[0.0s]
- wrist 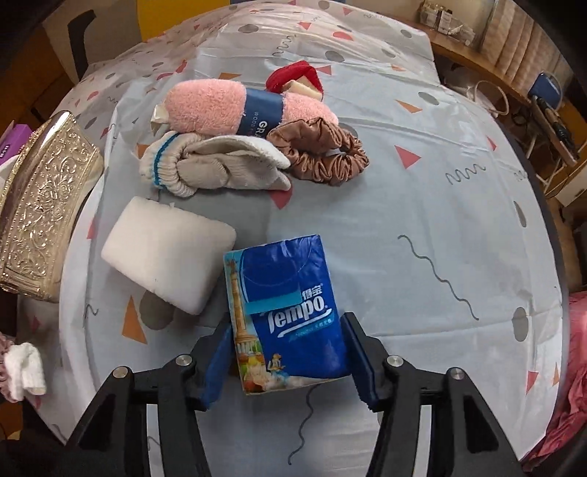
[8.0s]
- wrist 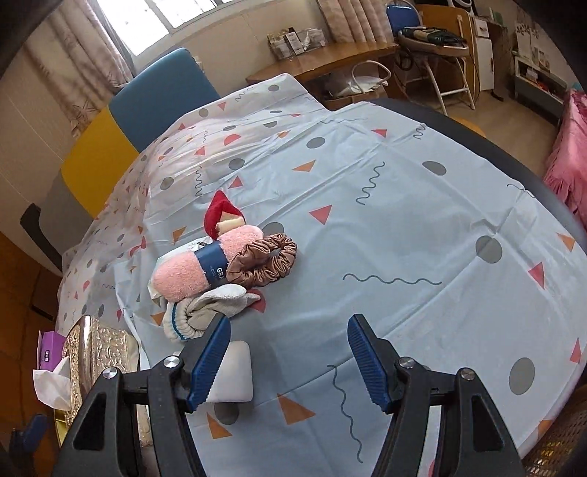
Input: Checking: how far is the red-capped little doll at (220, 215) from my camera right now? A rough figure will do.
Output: The depth is 10 inches.
